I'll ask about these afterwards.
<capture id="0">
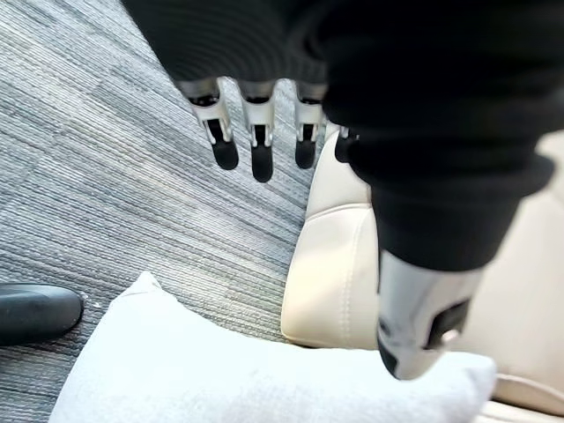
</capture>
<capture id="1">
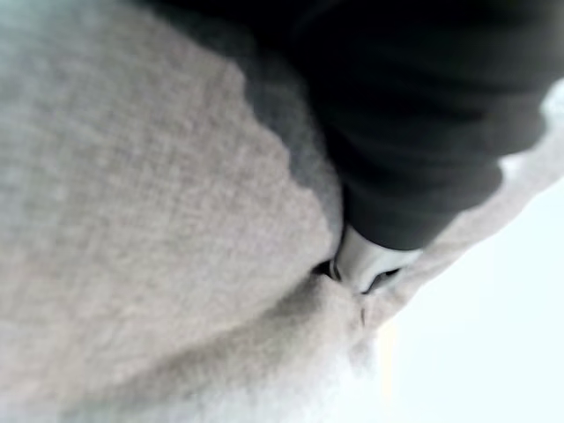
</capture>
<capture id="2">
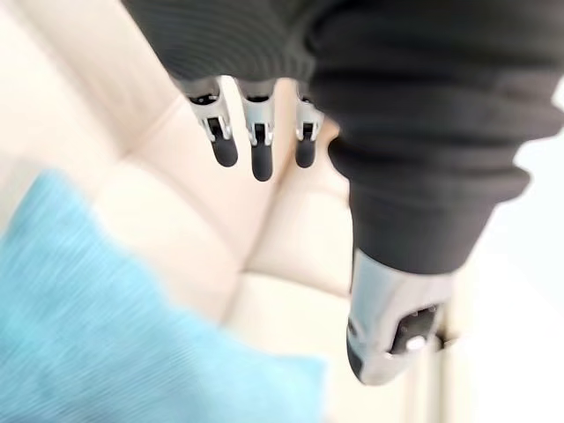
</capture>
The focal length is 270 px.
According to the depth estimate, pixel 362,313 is 9cm from the camera.
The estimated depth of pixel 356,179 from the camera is 7cm.
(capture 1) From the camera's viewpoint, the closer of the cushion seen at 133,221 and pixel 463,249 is the cushion seen at 133,221.
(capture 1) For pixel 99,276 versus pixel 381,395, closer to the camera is pixel 99,276.
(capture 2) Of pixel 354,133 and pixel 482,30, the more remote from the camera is pixel 354,133.
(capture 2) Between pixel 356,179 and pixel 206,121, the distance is 11cm.
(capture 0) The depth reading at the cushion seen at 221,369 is 19cm.
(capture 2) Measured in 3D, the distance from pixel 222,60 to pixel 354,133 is 4cm.
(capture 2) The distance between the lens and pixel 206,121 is 15cm.
